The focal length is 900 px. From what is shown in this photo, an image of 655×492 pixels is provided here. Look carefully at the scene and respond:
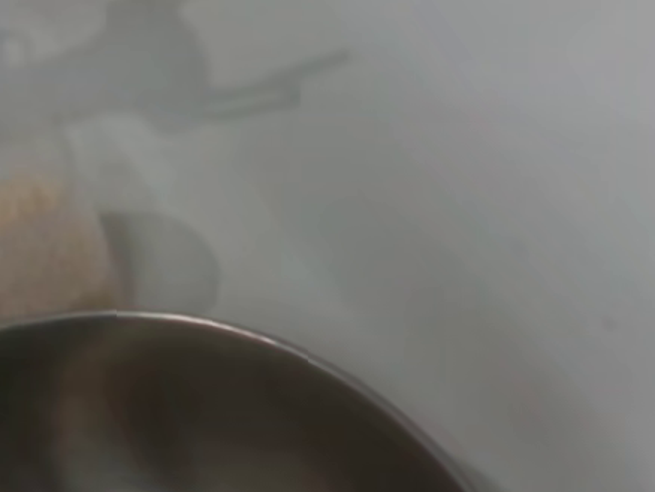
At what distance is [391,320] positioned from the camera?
1.058 ft

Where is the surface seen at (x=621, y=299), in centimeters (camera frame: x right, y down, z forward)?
(10.3, 1.9, 32.0)

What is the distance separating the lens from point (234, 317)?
1.080ft

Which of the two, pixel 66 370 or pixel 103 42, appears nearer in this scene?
pixel 66 370

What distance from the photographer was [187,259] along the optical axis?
345 mm

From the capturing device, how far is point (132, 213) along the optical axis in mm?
360

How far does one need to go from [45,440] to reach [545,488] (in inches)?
6.09

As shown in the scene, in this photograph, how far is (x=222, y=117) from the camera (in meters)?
0.386

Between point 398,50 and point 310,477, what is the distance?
0.682ft

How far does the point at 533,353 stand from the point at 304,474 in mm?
94

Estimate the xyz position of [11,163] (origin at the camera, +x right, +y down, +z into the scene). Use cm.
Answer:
(-13.2, -3.4, 37.8)

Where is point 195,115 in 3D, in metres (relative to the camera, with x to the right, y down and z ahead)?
(-0.056, -0.056, 0.387)

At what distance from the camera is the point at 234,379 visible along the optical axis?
268 millimetres

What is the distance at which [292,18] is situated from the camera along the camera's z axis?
41.7 cm

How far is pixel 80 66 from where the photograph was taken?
16.13 inches

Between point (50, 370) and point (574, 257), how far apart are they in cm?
18.6

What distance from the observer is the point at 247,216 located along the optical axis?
35.5 centimetres

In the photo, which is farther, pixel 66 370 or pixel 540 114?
pixel 540 114

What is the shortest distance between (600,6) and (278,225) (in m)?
0.179

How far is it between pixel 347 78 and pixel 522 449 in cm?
17.9
